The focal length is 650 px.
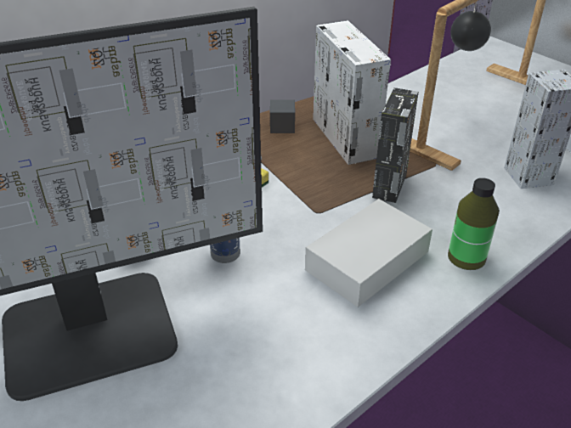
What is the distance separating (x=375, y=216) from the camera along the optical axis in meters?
1.013

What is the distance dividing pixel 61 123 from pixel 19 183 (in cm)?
8.7

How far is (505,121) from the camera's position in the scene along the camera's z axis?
52.34 inches

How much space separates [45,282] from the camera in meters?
0.805

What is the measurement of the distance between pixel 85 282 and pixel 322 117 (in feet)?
2.019

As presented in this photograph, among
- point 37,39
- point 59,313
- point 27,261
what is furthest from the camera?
point 59,313

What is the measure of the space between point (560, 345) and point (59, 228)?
5.302 feet

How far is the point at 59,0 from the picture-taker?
120.5cm

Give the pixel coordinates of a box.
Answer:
[394, 143]

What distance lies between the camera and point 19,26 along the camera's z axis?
3.868 feet

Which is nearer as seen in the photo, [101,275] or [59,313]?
[59,313]

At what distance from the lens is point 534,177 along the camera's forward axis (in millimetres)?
1138

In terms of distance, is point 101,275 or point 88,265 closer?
point 88,265

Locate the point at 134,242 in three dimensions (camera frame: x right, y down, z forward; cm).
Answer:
(-19.1, 3.6, 81.8)

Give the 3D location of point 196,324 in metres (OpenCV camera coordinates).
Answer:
(-0.124, 0.155, 0.902)

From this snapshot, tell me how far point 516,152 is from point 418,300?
1.254ft

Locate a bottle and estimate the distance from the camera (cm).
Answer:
(474, 227), 93.6 cm

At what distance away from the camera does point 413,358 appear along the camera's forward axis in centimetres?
85.7

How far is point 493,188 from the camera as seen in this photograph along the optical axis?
0.914m
